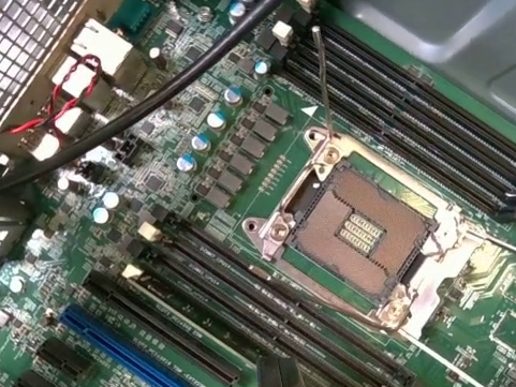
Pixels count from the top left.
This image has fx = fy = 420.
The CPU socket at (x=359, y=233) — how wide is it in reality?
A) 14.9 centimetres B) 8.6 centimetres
B
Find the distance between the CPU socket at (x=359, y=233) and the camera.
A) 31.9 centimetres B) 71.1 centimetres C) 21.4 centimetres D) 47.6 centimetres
C
